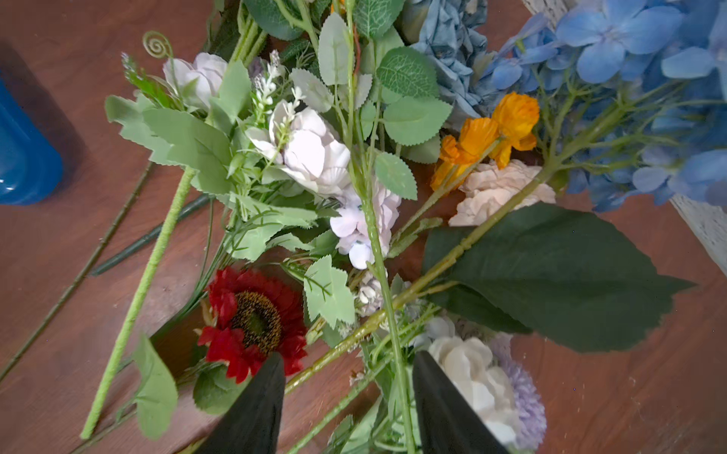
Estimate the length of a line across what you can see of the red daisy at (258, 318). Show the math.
True size ≈ 7.8 cm
Edge pixels: (247, 376), (266, 276)
Apparent size = √((266 − 247)² + (376 − 276)²) = 102 px
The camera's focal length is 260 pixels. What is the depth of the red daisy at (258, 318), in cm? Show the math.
Depth = focal length × true size ÷ apparent size = 260 × 7.8 ÷ 102 = 19.9 cm
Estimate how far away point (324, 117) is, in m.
0.157
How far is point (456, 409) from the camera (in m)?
0.067
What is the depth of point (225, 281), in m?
0.197
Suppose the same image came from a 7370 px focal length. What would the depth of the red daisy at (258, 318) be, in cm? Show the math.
Depth = focal length × true size ÷ apparent size = 7370 × 7.8 ÷ 102 = 563.6 cm
